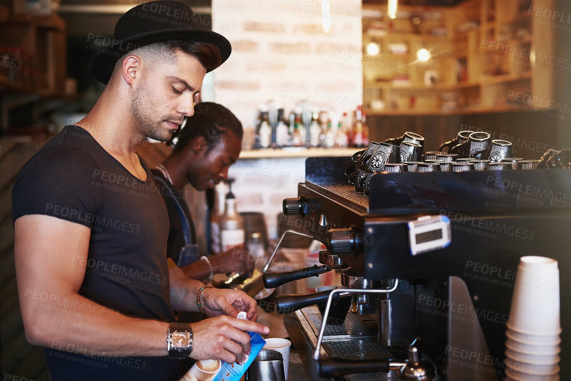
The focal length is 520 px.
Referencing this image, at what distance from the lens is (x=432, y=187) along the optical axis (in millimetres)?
1049

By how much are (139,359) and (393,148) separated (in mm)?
815

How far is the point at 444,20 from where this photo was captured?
673 cm

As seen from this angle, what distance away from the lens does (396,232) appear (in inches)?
38.9

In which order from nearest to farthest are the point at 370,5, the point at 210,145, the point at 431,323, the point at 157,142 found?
the point at 431,323 < the point at 210,145 < the point at 157,142 < the point at 370,5

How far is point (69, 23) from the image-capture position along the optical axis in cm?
558

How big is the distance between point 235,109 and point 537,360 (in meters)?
2.38

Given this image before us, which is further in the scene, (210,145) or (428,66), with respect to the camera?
(428,66)

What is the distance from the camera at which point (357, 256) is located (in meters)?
1.02

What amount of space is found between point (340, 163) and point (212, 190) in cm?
173

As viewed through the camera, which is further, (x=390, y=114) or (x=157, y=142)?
(x=390, y=114)

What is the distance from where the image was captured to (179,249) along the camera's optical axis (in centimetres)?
209

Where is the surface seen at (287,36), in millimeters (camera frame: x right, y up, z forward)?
(13, 908, 3060)

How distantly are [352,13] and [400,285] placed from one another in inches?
91.9

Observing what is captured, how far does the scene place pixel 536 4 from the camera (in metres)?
4.86

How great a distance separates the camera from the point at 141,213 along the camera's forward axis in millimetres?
1271

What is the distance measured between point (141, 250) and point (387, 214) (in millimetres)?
608

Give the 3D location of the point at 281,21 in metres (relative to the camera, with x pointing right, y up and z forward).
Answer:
(-0.02, 0.99, 3.05)

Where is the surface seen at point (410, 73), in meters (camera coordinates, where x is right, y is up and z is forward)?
(1.65, 1.55, 6.84)

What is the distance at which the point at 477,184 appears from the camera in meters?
1.06

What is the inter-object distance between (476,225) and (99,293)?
0.86m

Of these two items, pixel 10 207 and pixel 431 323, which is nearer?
pixel 431 323

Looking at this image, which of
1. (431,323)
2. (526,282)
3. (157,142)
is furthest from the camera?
(157,142)
